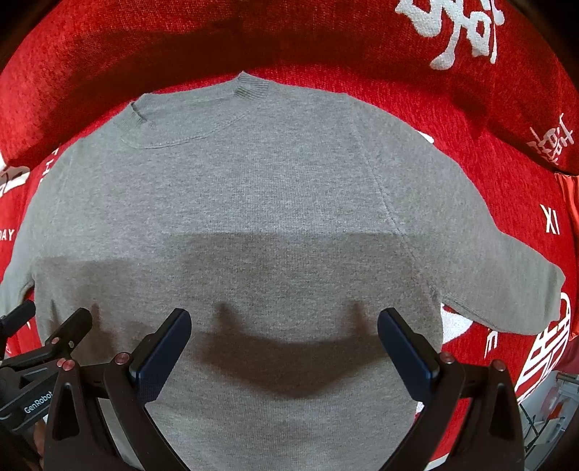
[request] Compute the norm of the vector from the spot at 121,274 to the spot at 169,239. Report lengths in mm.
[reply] I get 57 mm.
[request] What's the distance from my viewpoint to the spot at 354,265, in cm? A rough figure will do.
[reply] Approximately 15 cm.
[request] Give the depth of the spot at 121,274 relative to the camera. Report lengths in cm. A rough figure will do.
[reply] Approximately 15 cm.
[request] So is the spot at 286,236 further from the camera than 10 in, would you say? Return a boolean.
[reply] false
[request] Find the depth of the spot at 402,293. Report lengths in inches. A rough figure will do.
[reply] Its depth is about 6 in.
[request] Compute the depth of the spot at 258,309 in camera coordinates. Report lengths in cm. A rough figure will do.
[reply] It's 15 cm away.
